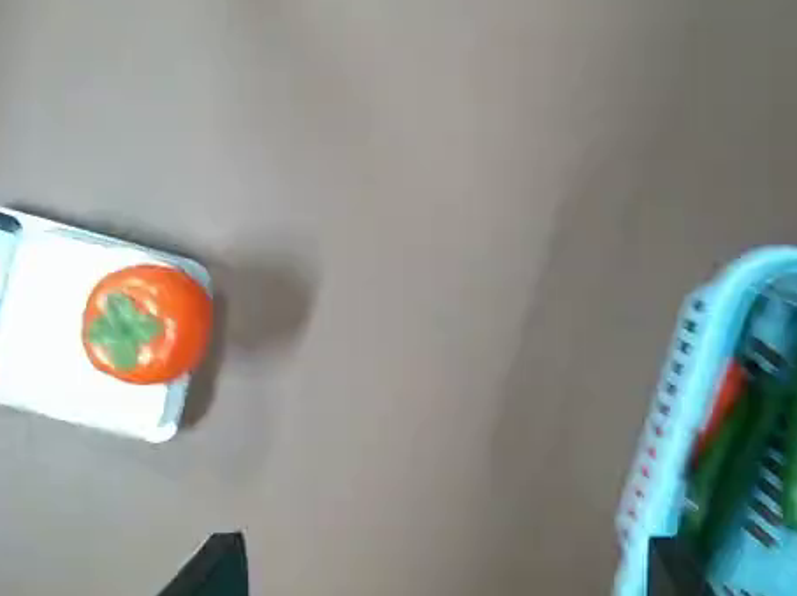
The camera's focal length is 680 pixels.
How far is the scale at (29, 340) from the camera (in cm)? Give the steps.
True size ≈ 14.7 cm
Edge pixels: (44, 414), (94, 233)
Size in the image = sqrt((94 - 44)^2 + (414 - 233)^2) = 188 px
Distance = focal length * true size / size in the image = 680 * 14.7 / 188 = 53.2 cm
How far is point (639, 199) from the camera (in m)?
0.55
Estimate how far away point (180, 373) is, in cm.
48.2
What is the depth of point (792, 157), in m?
0.55
